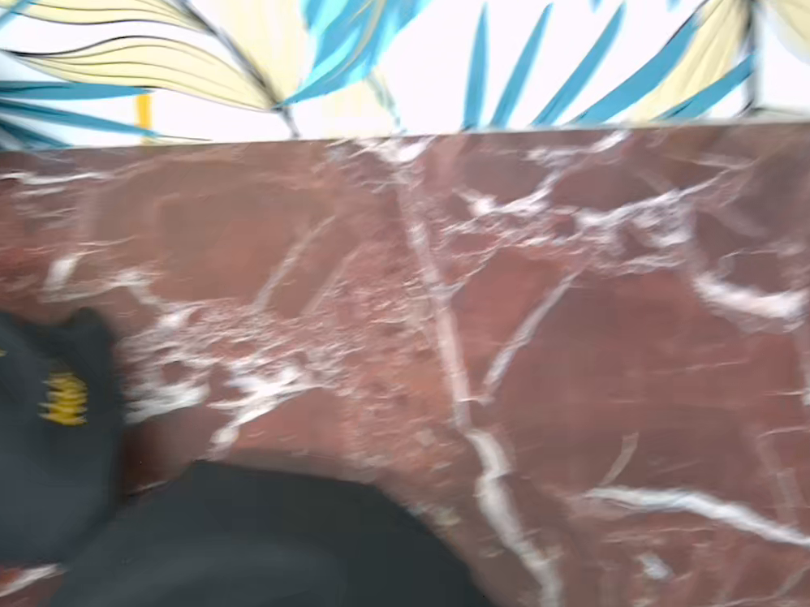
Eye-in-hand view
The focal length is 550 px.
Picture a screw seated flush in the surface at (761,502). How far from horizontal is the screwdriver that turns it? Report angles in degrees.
90

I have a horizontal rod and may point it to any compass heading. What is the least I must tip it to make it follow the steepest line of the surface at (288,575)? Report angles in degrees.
5

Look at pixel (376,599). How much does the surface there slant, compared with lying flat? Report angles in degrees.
22

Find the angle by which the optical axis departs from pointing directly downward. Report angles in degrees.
42

